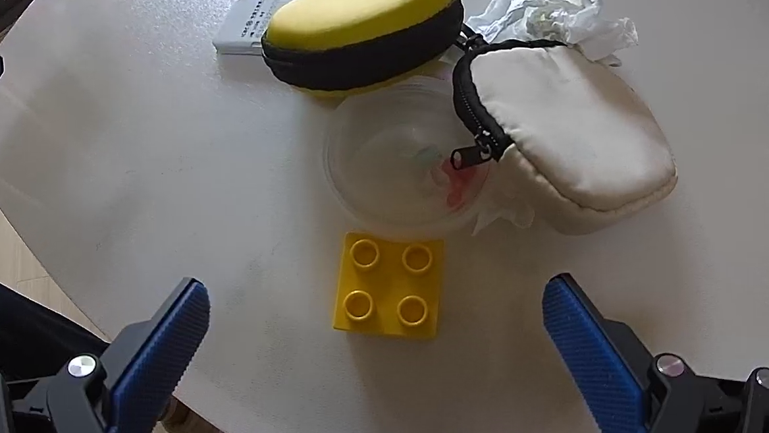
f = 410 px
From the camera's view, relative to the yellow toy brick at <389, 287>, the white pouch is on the right.
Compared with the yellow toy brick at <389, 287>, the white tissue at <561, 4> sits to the right in the photo.
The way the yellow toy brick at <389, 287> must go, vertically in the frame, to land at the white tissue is up.
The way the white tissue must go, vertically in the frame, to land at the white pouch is down.
